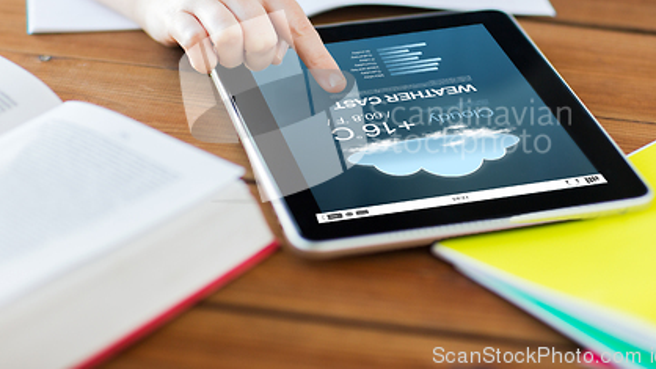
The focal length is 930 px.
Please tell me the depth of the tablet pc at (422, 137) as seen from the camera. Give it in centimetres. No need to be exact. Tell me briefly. The tablet pc at (422, 137) sits 49 centimetres from the camera.
